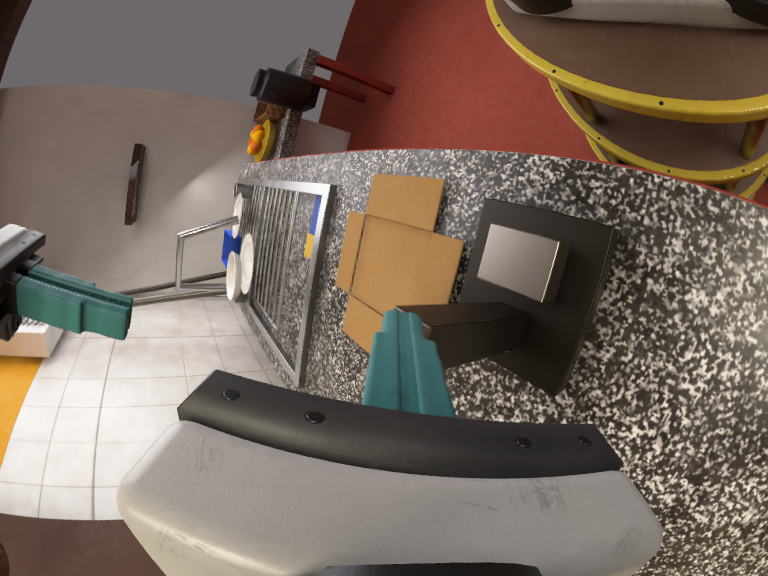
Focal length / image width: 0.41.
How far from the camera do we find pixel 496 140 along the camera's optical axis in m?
1.321

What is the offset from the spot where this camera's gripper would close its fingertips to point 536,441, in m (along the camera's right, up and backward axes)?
(0.029, -0.013, 0.119)

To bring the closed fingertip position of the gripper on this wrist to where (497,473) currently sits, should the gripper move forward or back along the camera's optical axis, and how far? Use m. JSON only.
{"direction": "back", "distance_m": 0.129}

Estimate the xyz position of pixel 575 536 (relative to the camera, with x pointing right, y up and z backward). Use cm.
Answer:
(3.5, -4.5, -3.6)

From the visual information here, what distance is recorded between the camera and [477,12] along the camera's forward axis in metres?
1.309

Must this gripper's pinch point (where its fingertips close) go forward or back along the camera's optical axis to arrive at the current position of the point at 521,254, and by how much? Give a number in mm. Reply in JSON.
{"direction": "forward", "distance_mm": 93}

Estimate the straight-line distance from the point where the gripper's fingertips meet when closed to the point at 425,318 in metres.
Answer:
0.037

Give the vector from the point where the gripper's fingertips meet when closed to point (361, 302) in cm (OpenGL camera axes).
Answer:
(-5.1, -0.2, -39.8)

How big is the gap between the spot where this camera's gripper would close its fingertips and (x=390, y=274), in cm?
34.1

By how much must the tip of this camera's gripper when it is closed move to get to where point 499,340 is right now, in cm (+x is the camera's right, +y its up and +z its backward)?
(9.7, -2.3, -8.8)

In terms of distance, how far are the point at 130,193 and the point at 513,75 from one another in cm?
222.5

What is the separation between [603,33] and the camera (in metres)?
0.220

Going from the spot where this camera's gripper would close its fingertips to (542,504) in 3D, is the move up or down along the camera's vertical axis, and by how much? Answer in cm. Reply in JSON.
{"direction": "down", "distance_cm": 1.7}

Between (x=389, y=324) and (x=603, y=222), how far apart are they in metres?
0.262

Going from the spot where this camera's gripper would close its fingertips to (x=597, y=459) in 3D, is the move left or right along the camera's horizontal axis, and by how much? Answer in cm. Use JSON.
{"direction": "right", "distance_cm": 4.5}

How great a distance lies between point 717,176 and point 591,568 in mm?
584

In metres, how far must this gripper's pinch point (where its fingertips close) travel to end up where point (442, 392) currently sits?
0.083

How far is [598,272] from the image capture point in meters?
0.245

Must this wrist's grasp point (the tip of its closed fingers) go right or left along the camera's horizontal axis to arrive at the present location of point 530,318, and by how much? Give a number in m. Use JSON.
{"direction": "right", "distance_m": 0.145}

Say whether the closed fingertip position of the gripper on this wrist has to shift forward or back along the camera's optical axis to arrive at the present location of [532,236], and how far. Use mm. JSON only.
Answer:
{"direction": "forward", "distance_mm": 83}
